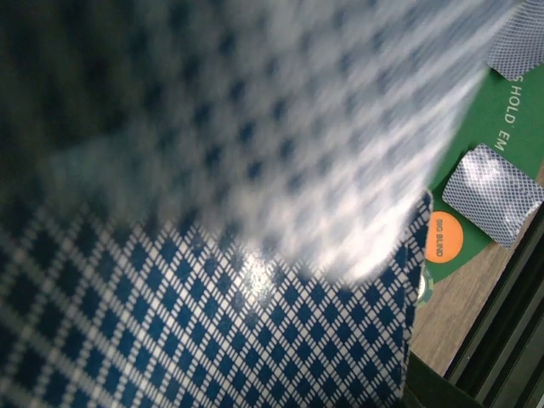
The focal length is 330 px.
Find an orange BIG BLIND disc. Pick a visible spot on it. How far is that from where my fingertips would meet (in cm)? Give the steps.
Where the fingertips would meet: at (277, 328), depth ≈ 9.5 cm
Orange BIG BLIND disc: at (444, 240), depth ≈ 31.1 cm
Ahead = object depth - fingertip depth = 31.1 - 9.5 = 21.6 cm
Right of the fingertips ≈ 15.8 cm
Down from the fingertips ≈ -0.4 cm
Straight-line distance = √(ahead² + right² + down²) = √(21.6² + 15.8² + (-0.4)²) = 26.8 cm
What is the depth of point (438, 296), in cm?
31.4
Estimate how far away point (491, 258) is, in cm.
32.1
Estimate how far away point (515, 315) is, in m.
0.325
